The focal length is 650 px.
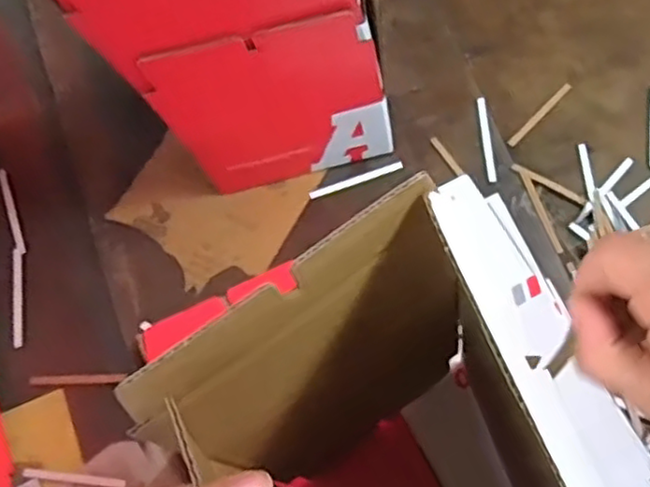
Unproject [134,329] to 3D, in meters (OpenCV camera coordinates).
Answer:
(-0.164, 0.081, 0.632)

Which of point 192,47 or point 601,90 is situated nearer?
point 192,47

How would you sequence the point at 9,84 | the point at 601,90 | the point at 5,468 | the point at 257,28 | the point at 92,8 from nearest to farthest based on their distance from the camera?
the point at 92,8
the point at 257,28
the point at 5,468
the point at 601,90
the point at 9,84

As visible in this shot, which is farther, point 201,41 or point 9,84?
point 9,84

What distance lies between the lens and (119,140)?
76.9 centimetres

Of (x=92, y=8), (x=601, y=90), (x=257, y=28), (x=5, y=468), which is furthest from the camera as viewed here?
(x=601, y=90)

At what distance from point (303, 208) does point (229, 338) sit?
39.7 centimetres

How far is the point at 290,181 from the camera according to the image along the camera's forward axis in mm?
665

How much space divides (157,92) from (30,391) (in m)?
0.297

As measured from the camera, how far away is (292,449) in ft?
1.732

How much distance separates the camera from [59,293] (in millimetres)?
681

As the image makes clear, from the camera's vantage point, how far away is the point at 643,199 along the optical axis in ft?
1.930

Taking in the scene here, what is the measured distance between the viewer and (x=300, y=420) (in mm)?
533

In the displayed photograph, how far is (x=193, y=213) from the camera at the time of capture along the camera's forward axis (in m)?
0.673

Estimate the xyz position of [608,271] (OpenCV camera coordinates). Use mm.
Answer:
(113, 10, 244)

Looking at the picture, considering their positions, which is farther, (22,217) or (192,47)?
(22,217)

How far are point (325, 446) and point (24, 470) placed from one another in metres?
0.259

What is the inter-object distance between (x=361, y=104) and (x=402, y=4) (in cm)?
21.2

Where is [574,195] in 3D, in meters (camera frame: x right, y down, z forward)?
(0.241, -0.047, 0.602)

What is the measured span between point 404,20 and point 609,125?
244mm

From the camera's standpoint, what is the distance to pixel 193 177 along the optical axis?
69.5 centimetres

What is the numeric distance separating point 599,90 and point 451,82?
6.06 inches

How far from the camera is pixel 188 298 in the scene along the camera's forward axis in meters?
0.640
